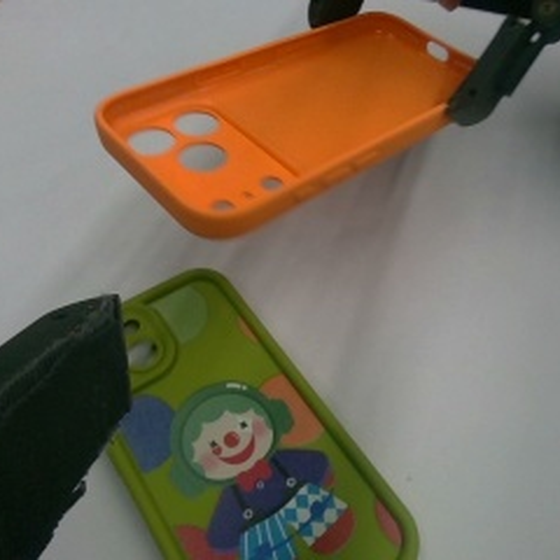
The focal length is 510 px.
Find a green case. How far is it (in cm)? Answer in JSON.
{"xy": [255, 484], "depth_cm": 18.0}
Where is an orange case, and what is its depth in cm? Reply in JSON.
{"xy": [243, 134], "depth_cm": 18.7}
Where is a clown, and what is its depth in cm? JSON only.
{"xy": [278, 507], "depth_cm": 17.6}
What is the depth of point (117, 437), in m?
0.184
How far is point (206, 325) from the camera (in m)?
0.216
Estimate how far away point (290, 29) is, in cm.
38.3
